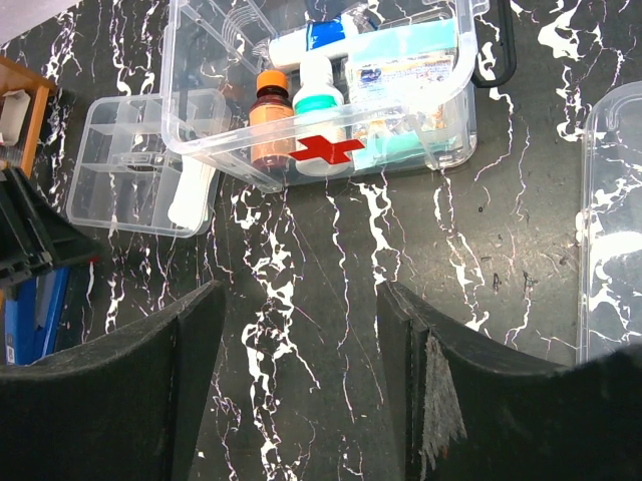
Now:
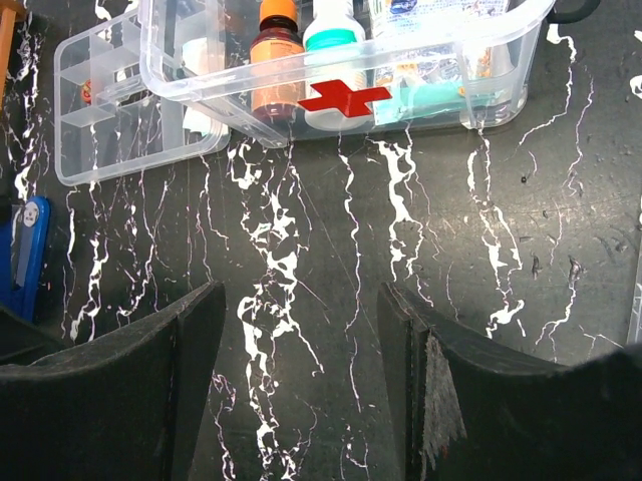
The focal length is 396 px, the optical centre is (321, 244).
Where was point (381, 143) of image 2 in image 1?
[361, 185]
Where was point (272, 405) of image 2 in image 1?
[274, 422]
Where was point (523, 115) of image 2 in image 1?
[475, 157]
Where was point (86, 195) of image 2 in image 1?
[105, 241]
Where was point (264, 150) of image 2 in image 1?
[262, 195]
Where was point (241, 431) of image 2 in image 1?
[246, 450]
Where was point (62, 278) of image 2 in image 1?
[81, 317]
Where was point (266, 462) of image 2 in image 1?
[270, 478]
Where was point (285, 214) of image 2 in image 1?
[282, 249]
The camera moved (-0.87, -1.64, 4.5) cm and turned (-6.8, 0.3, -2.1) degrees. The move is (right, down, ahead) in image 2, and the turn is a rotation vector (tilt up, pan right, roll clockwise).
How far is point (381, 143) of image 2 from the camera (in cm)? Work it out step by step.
Same point in image 1: (361, 185)
Lens distortion: small
Without the rotation = (361, 185) rotated by (6.8, -0.3, 2.1) degrees = (363, 137)
Parallax in x = 363 − 381 = -18 px
Pixels from centre = 363 − 321 = 42 px
Depth = (focal length × move right − pixels from centre × move ahead) ÷ parallax = (396 × (-0.87) − 42 × 4.5) ÷ (-18) = (-344.52 − 189) ÷ (-18) = -533.52 ÷ (-18) = 29.6 cm
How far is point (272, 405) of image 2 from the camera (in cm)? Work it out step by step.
Same point in image 1: (274, 422)
Lens distortion: small
Without the rotation = (274, 422) rotated by (6.8, -0.3, 2.1) degrees = (269, 366)
Parallax in y = 366 − 405 = -39 px
Pixels from centre = 366 − 244 = 122 px
Depth = (focal length × move down − pixels from centre × move ahead) ÷ parallax = (396 × (-1.64) − 122 × 4.5) ÷ (-39) = (-649.44 − 549) ÷ (-39) = -1198.44 ÷ (-39) = 30.7 cm
